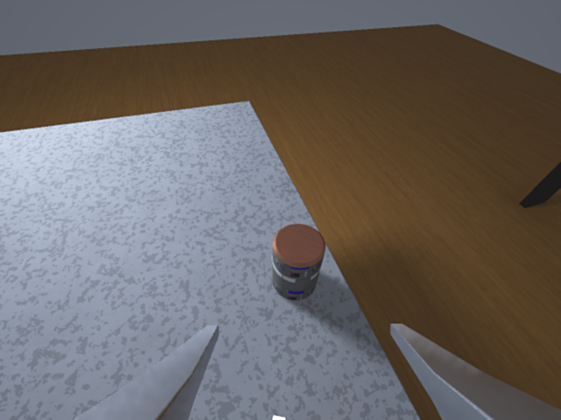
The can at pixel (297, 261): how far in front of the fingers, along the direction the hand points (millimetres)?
207 mm
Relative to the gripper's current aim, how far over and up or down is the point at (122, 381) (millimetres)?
221 mm to the left and 180 mm down
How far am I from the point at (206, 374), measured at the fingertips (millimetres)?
287 mm
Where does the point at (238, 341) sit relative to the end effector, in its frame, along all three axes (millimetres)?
75 mm to the left, 150 mm down and 227 mm forward
